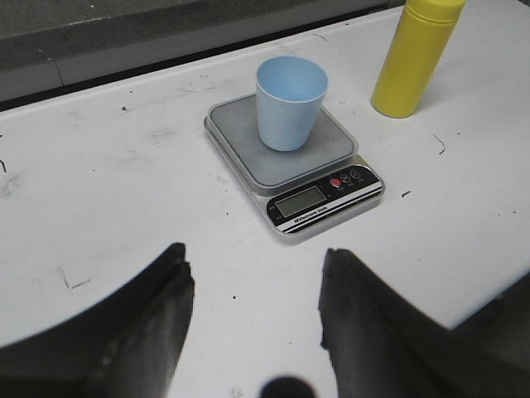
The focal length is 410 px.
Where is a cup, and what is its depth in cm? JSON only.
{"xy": [291, 83], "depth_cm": 45.2}
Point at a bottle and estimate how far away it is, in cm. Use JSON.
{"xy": [427, 21], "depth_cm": 46.1}
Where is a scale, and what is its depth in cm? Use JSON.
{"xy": [306, 190], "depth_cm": 44.6}
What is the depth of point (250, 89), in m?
0.591
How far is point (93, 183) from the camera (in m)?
0.459
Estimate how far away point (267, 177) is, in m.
0.436
